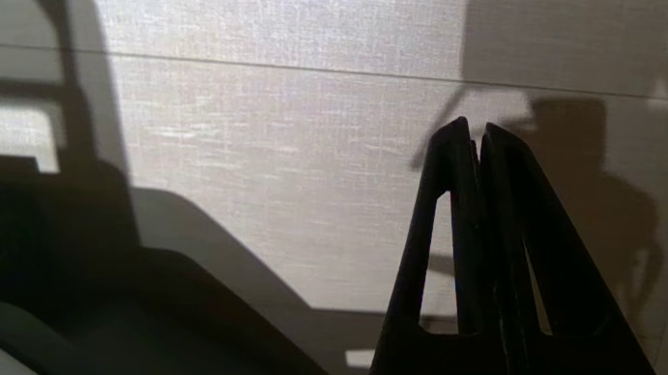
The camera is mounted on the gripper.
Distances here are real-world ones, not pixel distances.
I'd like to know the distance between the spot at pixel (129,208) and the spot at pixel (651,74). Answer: approximately 0.39 metres
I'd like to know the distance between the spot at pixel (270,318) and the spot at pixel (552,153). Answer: approximately 0.26 metres
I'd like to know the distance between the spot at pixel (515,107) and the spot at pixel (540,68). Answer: approximately 0.03 metres
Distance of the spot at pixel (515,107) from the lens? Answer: approximately 0.42 metres
